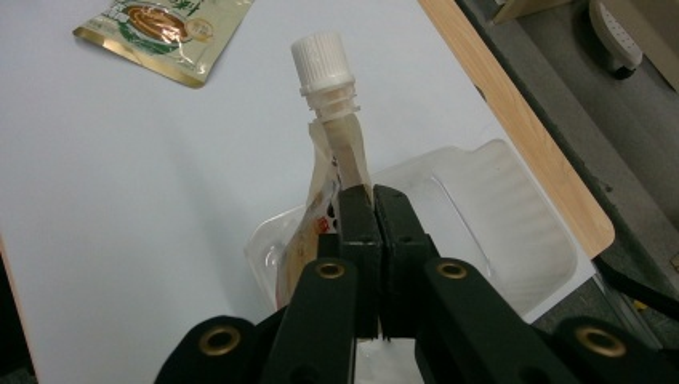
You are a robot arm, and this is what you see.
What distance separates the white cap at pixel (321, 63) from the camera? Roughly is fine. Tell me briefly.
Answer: Looks like 10 centimeters.
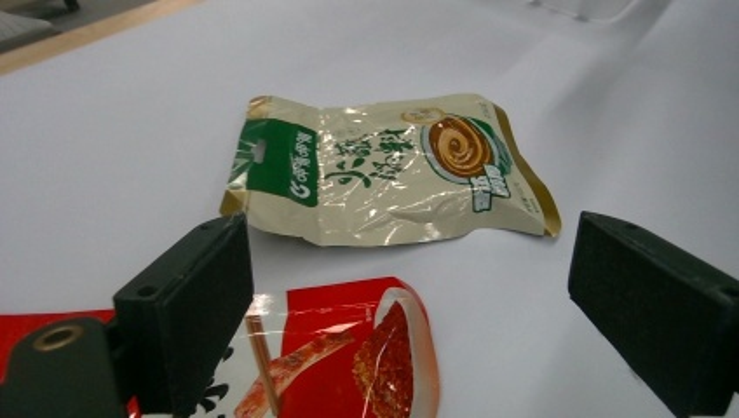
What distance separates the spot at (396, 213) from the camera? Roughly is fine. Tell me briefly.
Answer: Looks like 21 centimeters.
